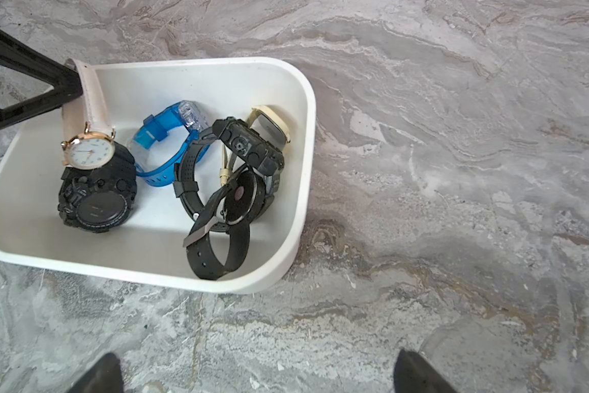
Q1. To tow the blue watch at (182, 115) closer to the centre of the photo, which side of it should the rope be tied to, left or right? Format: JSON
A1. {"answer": "right"}

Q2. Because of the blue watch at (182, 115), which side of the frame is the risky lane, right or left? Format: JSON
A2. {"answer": "left"}

